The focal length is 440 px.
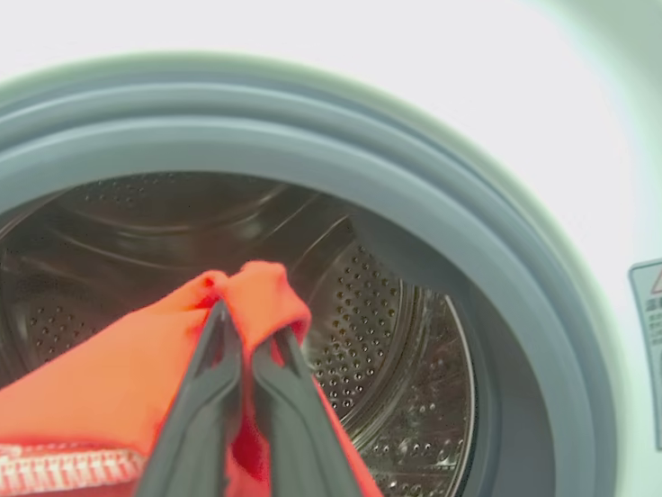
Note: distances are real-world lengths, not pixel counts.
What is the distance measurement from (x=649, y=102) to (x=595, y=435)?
0.365ft

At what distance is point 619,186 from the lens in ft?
0.501

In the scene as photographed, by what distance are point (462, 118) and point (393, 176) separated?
2.6 cm

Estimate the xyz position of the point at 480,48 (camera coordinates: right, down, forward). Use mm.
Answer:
(42, -57, 137)

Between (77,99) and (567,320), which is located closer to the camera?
(77,99)

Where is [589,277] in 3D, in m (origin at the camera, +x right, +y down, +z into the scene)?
(0.081, 0.010, 0.156)

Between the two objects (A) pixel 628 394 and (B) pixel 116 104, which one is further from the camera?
(A) pixel 628 394

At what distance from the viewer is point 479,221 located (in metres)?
0.145

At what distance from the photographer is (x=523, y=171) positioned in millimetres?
145

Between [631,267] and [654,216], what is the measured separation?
0.057ft

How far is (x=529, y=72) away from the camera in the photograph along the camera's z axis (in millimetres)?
141

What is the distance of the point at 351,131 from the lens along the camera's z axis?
5.14 inches

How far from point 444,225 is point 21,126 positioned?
127mm

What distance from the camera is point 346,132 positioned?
0.131 meters

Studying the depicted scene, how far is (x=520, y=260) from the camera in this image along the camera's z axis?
14.9 centimetres

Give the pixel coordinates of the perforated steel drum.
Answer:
(389,348)

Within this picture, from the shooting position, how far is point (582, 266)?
15.4cm

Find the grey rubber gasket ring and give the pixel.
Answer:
(210, 126)
